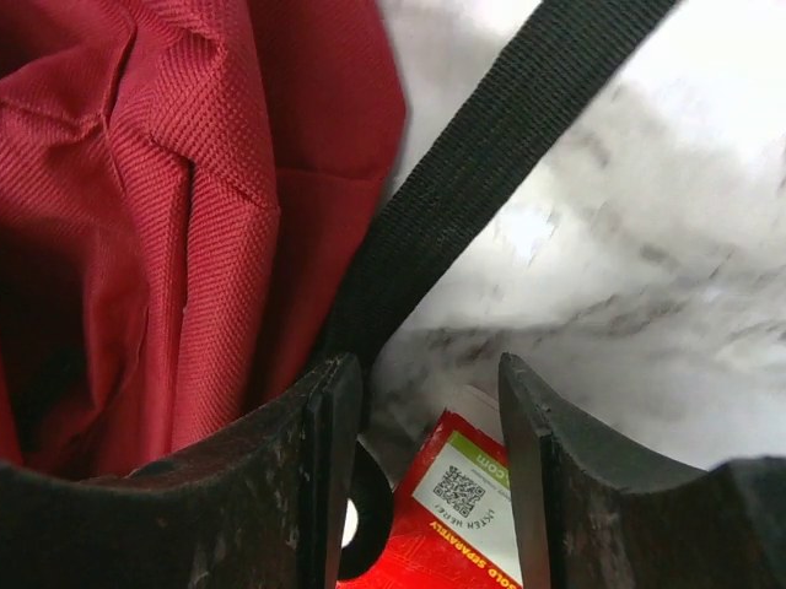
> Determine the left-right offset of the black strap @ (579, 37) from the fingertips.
Should be 0.04m right.
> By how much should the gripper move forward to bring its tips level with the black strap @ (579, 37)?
About 0.04m, forward only.
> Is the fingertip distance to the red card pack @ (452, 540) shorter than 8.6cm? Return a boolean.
True
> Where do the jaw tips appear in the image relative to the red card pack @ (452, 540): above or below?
In the image, the jaw tips are above the red card pack @ (452, 540).
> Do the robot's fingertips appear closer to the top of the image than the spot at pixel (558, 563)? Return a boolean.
True.
